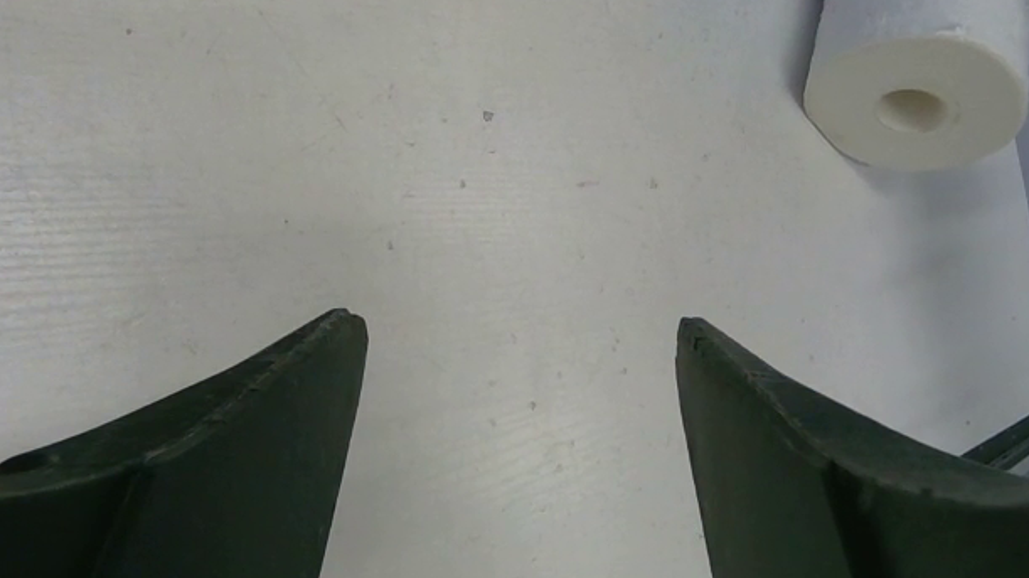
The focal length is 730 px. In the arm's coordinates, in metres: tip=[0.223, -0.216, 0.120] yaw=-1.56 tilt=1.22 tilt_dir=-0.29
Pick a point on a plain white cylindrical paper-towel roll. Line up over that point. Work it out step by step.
Plain white cylindrical paper-towel roll: pixel (920, 73)
Where the gripper would land: (311, 357)
Offset right in the image ≈ 0.278 m
Offset up in the image ≈ 0.155 m
Image right, in the arm's axes = (cos(yaw), sin(yaw)) = (cos(-1.56), sin(-1.56)) = (0.011, -1.000)
Image up, in the arm's axes = (-sin(yaw), cos(yaw)) = (1.000, 0.011)
Move = offset right * image right + offset up * image up = 0.278 * (0.011, -1.000) + 0.155 * (1.000, 0.011) = (0.158, -0.276) m
Goal = tip + move = (0.223, -0.216) + (0.158, -0.276) = (0.381, -0.492) m
Distance to move = sqrt(0.158^2 + (-0.276)^2) = 0.318 m
Lined up before the move (within 0.02 m)? 0.318 >= 0.02, so no
